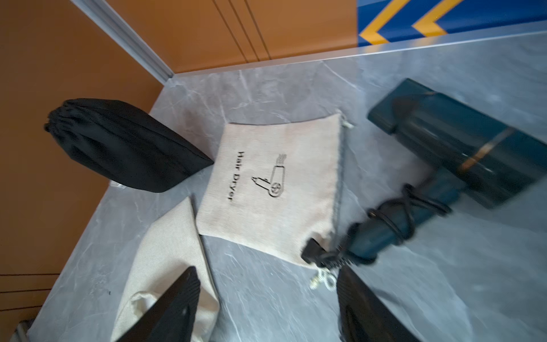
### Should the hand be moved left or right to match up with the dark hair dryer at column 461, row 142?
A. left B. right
B. right

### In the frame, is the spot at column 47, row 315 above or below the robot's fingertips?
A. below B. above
A. below

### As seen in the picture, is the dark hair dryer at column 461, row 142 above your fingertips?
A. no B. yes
B. yes

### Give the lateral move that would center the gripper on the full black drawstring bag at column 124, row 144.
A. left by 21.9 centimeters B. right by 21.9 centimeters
A. left by 21.9 centimeters

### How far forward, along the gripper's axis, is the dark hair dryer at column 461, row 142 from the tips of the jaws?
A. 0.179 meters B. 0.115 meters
B. 0.115 meters

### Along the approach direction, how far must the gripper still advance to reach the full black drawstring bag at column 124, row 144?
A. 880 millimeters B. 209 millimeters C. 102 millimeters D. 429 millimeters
B. 209 millimeters

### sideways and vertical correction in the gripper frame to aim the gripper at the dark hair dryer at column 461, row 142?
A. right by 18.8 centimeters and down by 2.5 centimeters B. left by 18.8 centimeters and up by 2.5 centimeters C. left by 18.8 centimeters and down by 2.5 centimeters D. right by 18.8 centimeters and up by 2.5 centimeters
D. right by 18.8 centimeters and up by 2.5 centimeters

